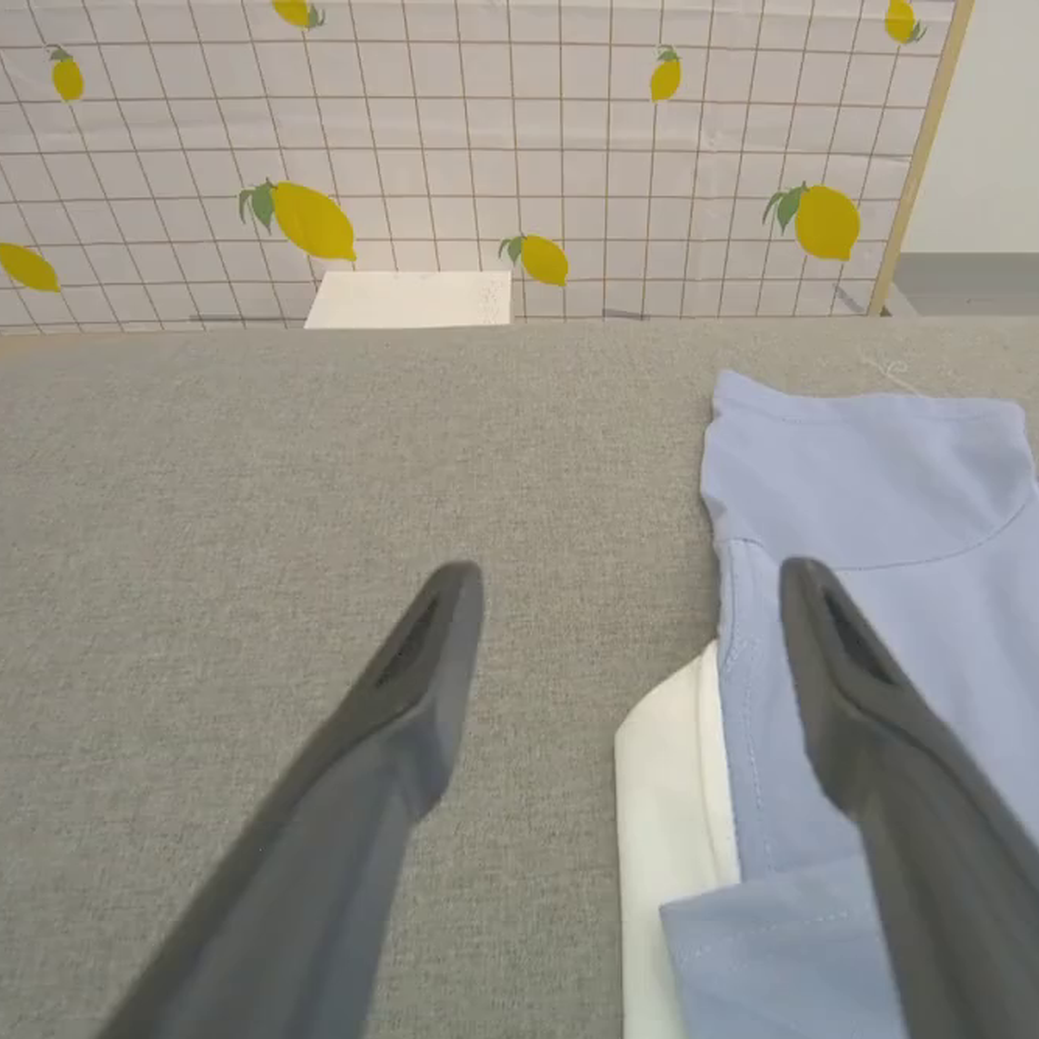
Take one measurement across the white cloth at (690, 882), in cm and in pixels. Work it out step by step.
Actual span ≈ 3.2 cm
Endpoints: (621, 884), (737, 881)
Span in pixels = √((737 - 621)² + (884 - 881)²) = 116 px
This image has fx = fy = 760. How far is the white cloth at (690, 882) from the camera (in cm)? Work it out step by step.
Distance = focal length · actual span / span in pixels = 760 · 3.2 / 116 = 21.0 cm
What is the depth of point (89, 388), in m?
0.38
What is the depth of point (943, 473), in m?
0.33
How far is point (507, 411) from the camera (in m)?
0.36
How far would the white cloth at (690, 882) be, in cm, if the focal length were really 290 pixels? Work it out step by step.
Distance = focal length · actual span / span in pixels = 290 · 3.2 / 116 = 8.0 cm
